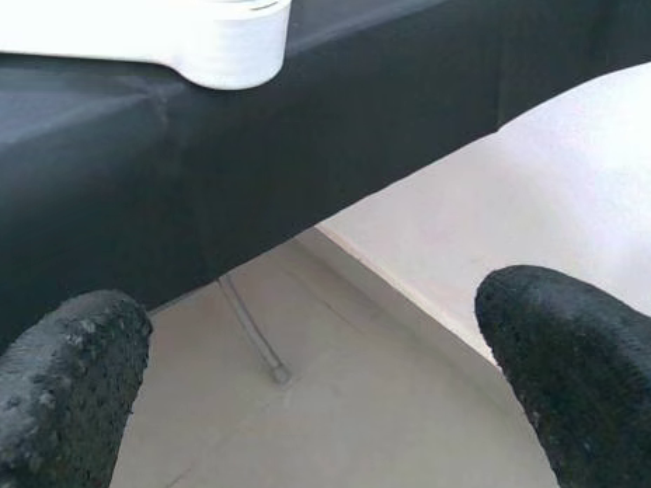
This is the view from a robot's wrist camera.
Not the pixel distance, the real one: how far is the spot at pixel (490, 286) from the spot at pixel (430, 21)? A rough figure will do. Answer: The distance of the spot at pixel (490, 286) from the spot at pixel (430, 21) is about 29 centimeters.
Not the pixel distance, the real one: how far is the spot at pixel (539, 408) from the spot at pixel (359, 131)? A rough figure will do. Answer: The distance of the spot at pixel (539, 408) from the spot at pixel (359, 131) is about 28 centimeters.
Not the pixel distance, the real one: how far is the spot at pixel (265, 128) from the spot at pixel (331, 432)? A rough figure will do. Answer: The distance of the spot at pixel (265, 128) from the spot at pixel (331, 432) is about 70 centimeters.
